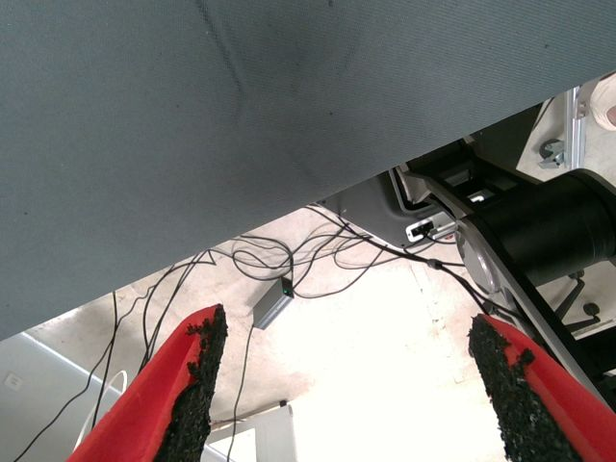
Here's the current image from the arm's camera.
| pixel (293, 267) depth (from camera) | 138.2 cm |
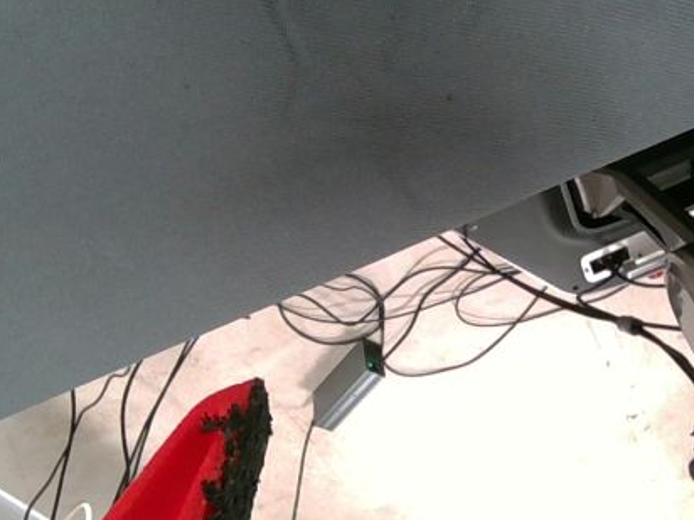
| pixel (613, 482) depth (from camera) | 176.7 cm |
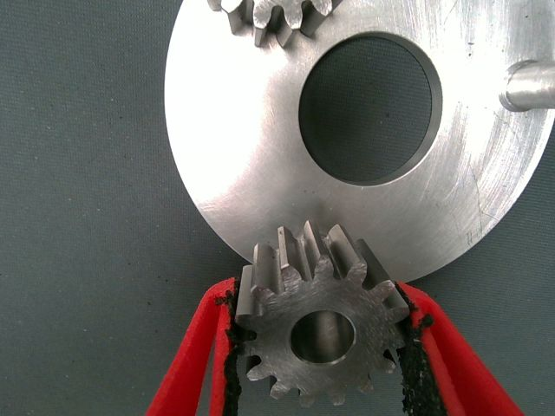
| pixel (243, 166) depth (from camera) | 11.5 cm |
